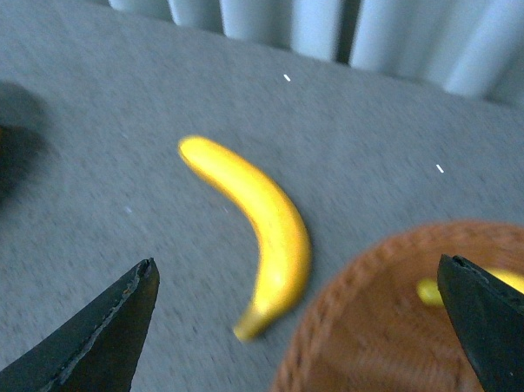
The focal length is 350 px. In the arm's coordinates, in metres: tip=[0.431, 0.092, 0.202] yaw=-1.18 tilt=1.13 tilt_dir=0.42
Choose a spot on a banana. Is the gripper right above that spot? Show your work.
Banana: at (273, 216)
Spot straight below the gripper: (283, 343)
Gap right in the image ≈ -0.005 m
Gap up in the image ≈ 0.094 m
Image right, in the arm's axes = (cos(yaw), sin(yaw)) = (cos(-1.18), sin(-1.18)) = (0.381, -0.925)
Image up, in the arm's axes = (-sin(yaw), cos(yaw)) = (0.925, 0.381)
Move = gap right · image right + gap up · image up = -0.005 · (0.381, -0.925) + 0.094 · (0.925, 0.381) = (0.085, 0.040) m
Goal = tip + move = (0.431, 0.092) + (0.085, 0.040) = (0.516, 0.132) m
Length of the move = √(0.085² + 0.040²) = 0.094 m
Lined up (within 0.02 m)? 0.094 ≥ 0.02, so no
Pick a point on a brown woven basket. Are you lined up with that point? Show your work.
Brown woven basket: at (368, 336)
Spot straight below the gripper: (283, 343)
Gap right in the image ≈ 0.060 m
Gap up in the image ≈ 0.013 m
Image right, in the arm's axes = (cos(yaw), sin(yaw)) = (cos(-1.18), sin(-1.18)) = (0.381, -0.925)
Image up, in the arm's axes = (-sin(yaw), cos(yaw)) = (0.925, 0.381)
Move = gap right · image right + gap up · image up = 0.060 · (0.381, -0.925) + 0.013 · (0.925, 0.381) = (0.035, -0.051) m
Goal = tip + move = (0.431, 0.092) + (0.035, -0.051) = (0.466, 0.041) m
Length of the move = √(0.035² + (-0.051)²) = 0.062 m
Lined up (within 0.02 m)? 0.062 ≥ 0.02, so no
